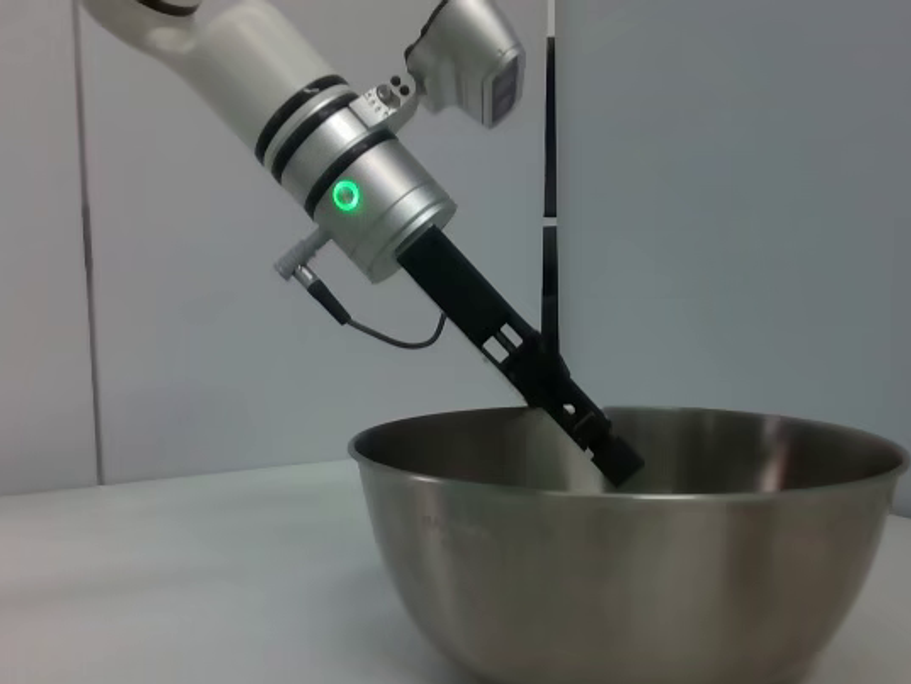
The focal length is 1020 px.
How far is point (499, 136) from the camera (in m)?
0.930
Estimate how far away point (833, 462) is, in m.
0.456
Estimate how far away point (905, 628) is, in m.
0.486
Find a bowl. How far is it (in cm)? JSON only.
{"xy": [694, 584], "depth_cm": 34.6}
